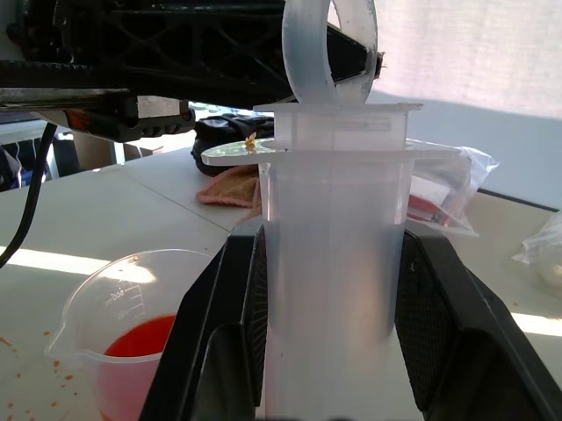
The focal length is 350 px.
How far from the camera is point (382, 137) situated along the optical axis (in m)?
0.075

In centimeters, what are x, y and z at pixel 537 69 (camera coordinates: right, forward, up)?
(46.2, 60.8, 24.9)

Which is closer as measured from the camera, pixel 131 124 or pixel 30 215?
pixel 131 124

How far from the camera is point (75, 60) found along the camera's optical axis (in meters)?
0.095

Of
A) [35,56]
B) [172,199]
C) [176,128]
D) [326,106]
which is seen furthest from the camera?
[172,199]

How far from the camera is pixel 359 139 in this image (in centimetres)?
7.5

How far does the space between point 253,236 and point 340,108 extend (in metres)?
0.036

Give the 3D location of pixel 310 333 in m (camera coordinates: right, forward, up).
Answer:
(0.008, 0.086, -0.031)

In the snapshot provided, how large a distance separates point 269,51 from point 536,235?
1.405 ft

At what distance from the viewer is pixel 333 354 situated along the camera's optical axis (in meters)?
0.087

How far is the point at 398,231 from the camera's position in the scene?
81 millimetres

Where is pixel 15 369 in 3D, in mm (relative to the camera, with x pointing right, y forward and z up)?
(-208, 271, -127)

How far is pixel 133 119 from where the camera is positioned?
11.1cm

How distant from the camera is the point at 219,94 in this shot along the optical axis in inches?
3.33

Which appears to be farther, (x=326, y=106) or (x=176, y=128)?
(x=176, y=128)

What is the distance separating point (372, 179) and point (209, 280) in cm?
4.0

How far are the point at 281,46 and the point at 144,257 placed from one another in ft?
0.660

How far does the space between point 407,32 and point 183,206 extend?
57.6cm

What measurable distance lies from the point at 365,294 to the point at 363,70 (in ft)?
0.179

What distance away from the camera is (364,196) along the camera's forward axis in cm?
7.6

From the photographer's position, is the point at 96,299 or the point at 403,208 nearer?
the point at 403,208

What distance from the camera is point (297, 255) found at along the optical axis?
0.270ft

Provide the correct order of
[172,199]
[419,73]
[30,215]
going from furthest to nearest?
[419,73], [172,199], [30,215]
